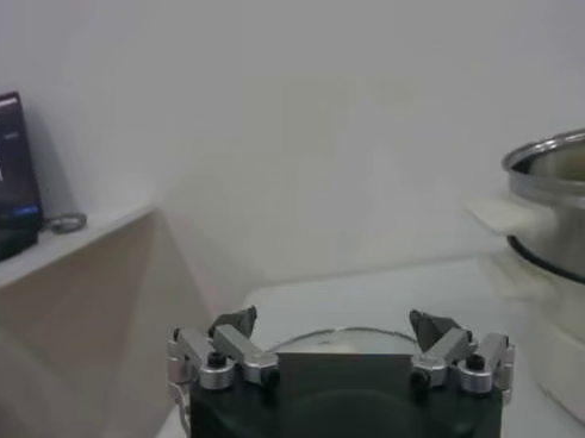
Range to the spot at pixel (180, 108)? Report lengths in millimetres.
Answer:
It's roughly 735 mm from the lens.
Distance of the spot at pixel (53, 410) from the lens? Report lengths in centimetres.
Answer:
Around 105.5 cm.
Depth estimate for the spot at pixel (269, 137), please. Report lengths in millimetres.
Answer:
It's roughly 708 mm from the lens.
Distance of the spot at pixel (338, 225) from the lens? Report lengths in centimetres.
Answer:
71.9 cm.
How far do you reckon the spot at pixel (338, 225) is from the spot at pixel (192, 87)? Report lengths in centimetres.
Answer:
36.4 cm
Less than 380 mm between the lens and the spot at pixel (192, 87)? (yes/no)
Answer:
No
